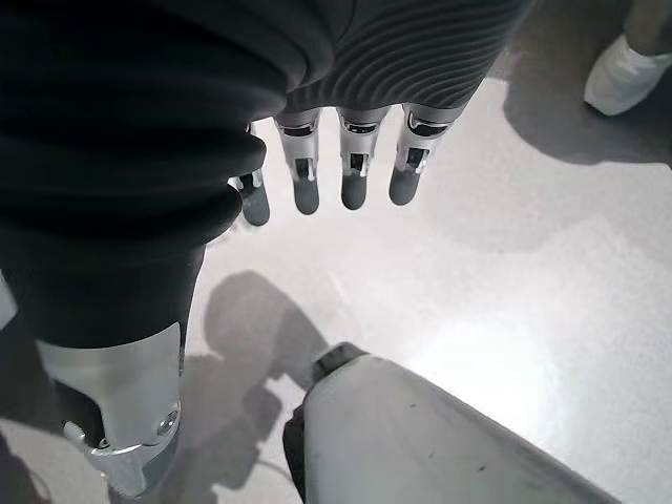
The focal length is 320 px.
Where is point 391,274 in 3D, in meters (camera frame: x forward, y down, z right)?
(0.444, 0.025, 0.084)

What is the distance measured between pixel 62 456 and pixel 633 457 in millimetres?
754

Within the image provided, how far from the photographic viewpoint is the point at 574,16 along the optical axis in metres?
0.462

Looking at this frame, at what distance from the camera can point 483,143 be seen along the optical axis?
0.454 meters

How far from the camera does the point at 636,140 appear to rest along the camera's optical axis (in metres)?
0.436

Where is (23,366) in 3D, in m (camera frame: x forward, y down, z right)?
(0.454, 0.156, -0.436)

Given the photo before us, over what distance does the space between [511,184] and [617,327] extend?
0.739ft

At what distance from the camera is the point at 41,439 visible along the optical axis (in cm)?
45.2

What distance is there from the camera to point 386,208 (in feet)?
1.489

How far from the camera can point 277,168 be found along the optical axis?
469 millimetres

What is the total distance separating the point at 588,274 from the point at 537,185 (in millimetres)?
135

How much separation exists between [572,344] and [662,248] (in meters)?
0.176

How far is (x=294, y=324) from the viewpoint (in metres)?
0.446

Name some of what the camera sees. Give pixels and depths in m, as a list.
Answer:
- floor [524, 261]: 0.430 m

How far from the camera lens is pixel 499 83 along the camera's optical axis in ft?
1.514
